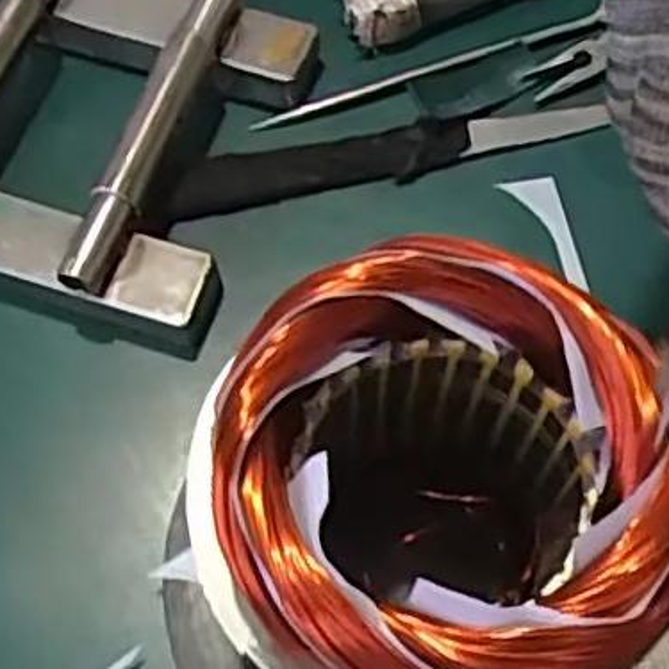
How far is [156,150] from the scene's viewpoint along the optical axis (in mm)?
483

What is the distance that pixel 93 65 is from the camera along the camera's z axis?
0.55m

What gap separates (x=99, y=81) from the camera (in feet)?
1.80

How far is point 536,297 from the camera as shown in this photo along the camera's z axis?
0.31 metres

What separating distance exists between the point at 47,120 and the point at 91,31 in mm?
51

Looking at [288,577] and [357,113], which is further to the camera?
[357,113]

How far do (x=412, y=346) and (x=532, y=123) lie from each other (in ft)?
0.77

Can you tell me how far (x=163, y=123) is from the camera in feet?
1.59

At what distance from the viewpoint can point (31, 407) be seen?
47.4 cm

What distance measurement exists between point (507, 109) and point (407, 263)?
0.829 ft

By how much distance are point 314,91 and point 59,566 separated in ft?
0.86

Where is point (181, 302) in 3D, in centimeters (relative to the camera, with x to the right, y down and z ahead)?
(-6.7, -1.4, 46.4)

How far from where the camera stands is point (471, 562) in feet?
1.36

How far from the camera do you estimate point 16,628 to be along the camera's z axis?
43.3 cm

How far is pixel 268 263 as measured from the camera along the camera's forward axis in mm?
497

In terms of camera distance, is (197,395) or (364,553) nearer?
(364,553)

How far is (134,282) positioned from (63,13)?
16.3 cm

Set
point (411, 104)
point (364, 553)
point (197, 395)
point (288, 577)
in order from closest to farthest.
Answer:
point (288, 577), point (364, 553), point (197, 395), point (411, 104)

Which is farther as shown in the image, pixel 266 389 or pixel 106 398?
pixel 106 398

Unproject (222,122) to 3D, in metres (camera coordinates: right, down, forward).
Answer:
(-0.056, -0.106, 0.530)

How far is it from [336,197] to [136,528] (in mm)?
184

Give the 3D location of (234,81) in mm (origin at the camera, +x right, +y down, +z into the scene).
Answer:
(-50, -127, 532)

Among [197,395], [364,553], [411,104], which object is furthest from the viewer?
[411,104]
